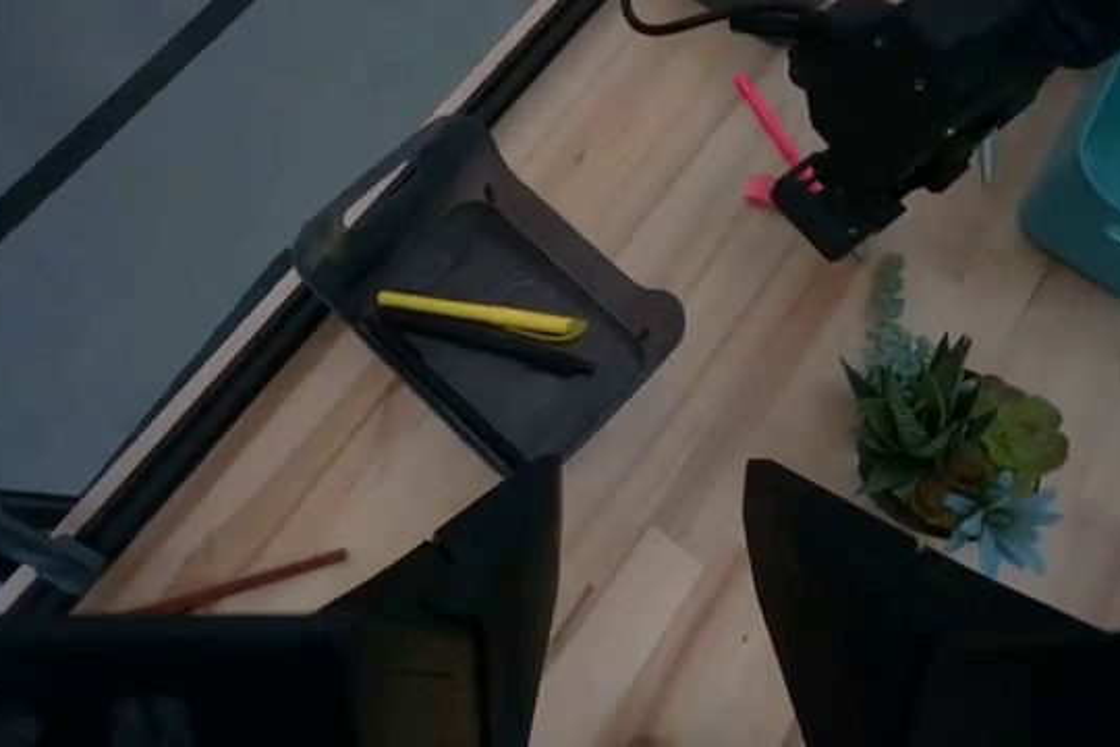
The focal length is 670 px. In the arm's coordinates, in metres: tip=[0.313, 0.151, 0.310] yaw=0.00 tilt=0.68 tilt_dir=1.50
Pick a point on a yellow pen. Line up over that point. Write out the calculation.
Yellow pen: at (480, 314)
Spot straight below the gripper: (597, 579)
Offset right in the image: about -0.076 m
Offset up in the image: about 0.164 m
Image right, in the arm's axes = (cos(yaw), sin(yaw)) = (cos(0.00), sin(0.00)) = (1.000, 0.000)
Image up, in the arm's axes = (-sin(yaw), cos(yaw)) = (0.000, 1.000)
Move = offset right * image right + offset up * image up = -0.076 * (1.000, 0.000) + 0.164 * (0.000, 1.000) = (-0.076, 0.164) m
Target = tip + move = (0.313, 0.151) + (-0.076, 0.164) = (0.237, 0.315) m
Distance to move = sqrt((-0.076)^2 + 0.164^2) = 0.181 m
Lined up to begin with (within 0.02 m)? 0.181 >= 0.02, so no
